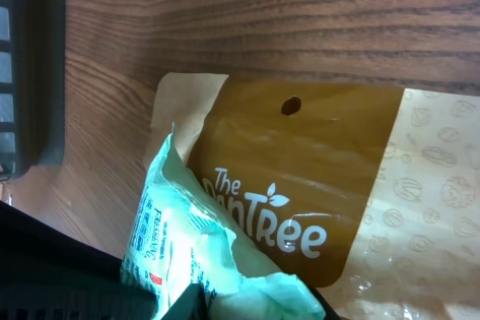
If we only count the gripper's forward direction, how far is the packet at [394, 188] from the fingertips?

1.0cm.

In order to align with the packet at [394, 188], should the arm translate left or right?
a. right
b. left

a. right

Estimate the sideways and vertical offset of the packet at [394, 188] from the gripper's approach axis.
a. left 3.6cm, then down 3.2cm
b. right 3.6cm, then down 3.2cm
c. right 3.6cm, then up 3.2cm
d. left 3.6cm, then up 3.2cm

c. right 3.6cm, then up 3.2cm

